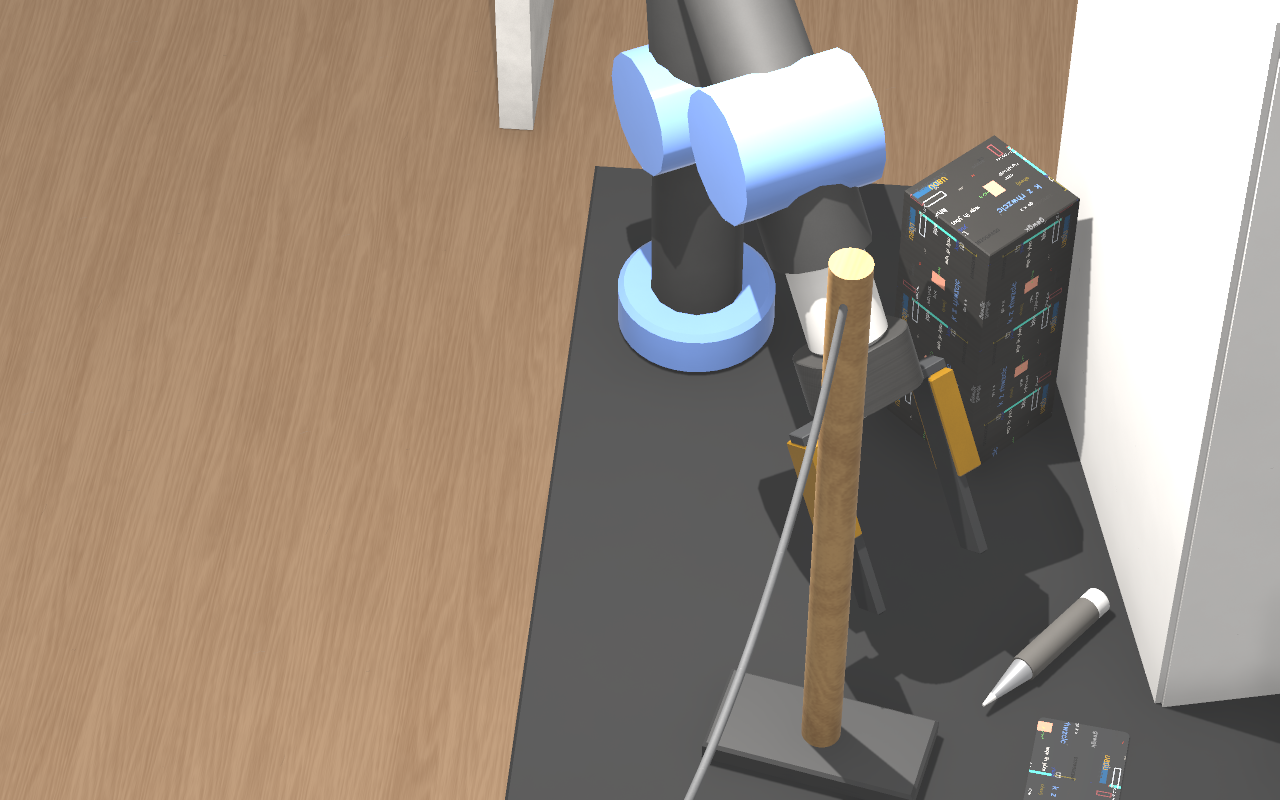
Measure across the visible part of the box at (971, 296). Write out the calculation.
Real size ≈ 10.4 cm
Endpoints: (897, 287), (1065, 309)
Size in pixels = √((1065 − 897)² + (309 − 287)²) = 169 px
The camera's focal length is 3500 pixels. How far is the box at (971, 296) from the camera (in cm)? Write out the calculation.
Depth = focal length × real size ÷ size in pixels = 3500 × 10.4 ÷ 169 = 215.4 cm
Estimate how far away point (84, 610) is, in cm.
293.8
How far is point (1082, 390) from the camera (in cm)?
218.2
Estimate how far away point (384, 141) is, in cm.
332.8
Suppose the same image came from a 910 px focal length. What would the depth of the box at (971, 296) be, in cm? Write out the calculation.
Depth = focal length × real size ÷ size in pixels = 910 × 10.4 ÷ 169 = 56.0 cm
